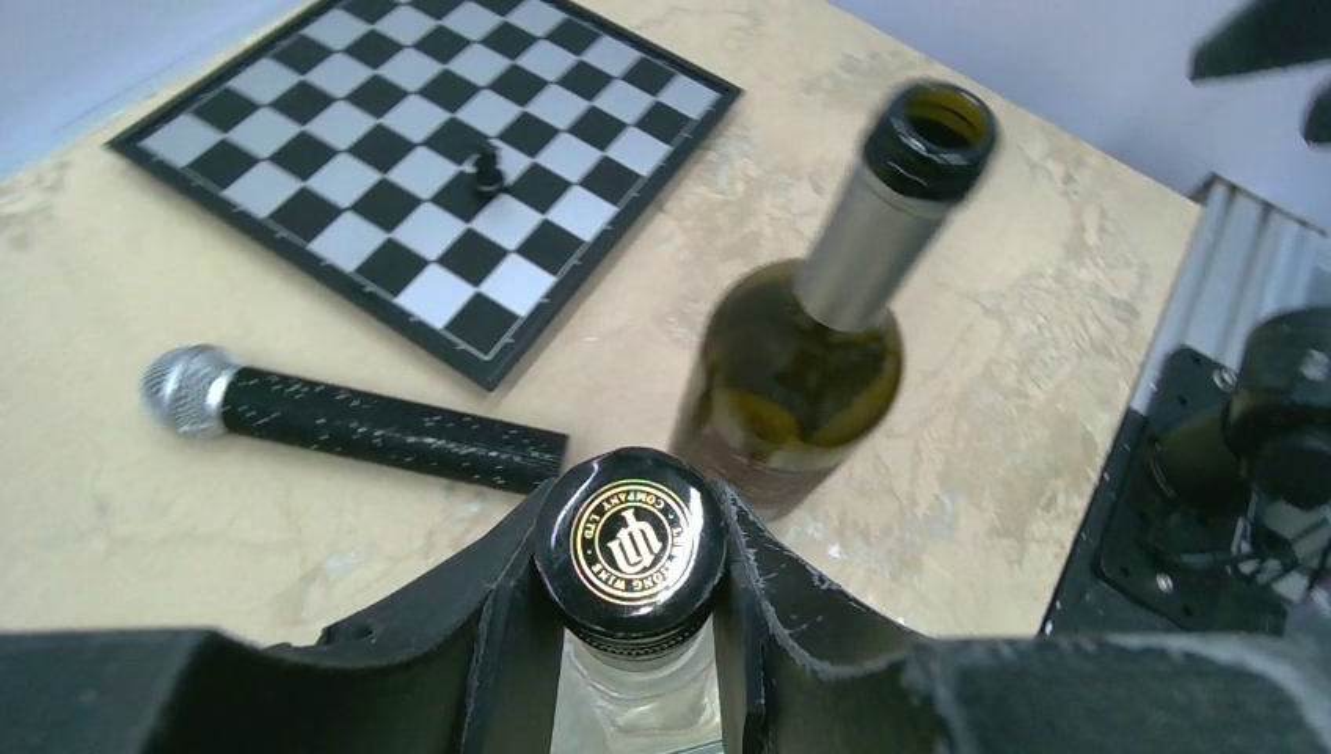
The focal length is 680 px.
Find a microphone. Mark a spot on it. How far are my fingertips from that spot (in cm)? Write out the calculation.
Where the fingertips would meet: at (639, 494), depth ≈ 14.8 cm
Microphone: at (353, 421), depth ≈ 36.0 cm
Ahead = object depth - fingertip depth = 36.0 - 14.8 = 21.2 cm
Right of the fingertips ≈ -16.5 cm
Down from the fingertips ≈ -0.4 cm
Total distance = sqrt(ahead^2 + right^2 + down^2) = sqrt(21.2^2 + (-16.5)^2 + (-0.4)^2) = 26.9 cm
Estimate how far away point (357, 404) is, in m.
0.365
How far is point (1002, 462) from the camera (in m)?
0.438
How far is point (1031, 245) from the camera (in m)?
0.523
